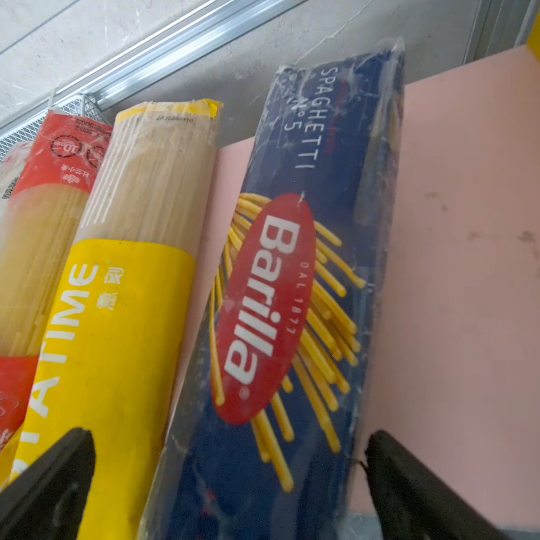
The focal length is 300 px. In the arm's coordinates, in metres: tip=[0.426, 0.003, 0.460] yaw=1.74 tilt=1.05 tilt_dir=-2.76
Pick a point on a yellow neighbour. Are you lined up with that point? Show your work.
Yellow neighbour: at (115, 327)
Where the gripper would land if lowered vertically: (226, 442)
Gap right in the picture ≈ -0.061 m
Gap up in the picture ≈ 0.047 m
Picture right, in the arm's axes = (cos(yaw), sin(yaw)) = (cos(1.74), sin(1.74)) = (-0.168, 0.986)
Picture up, in the arm's axes = (-sin(yaw), cos(yaw)) = (-0.986, -0.168)
Move = gap right × picture right + gap up × picture up = -0.061 × (-0.168, 0.986) + 0.047 × (-0.986, -0.168) = (-0.036, -0.068) m
Target = tip + move = (0.426, 0.003) + (-0.036, -0.068) = (0.390, -0.065) m
Distance to move = √((-0.036)² + (-0.068)²) = 0.077 m
Lined up (within 0.02 m)? 0.077 ≥ 0.02, so no
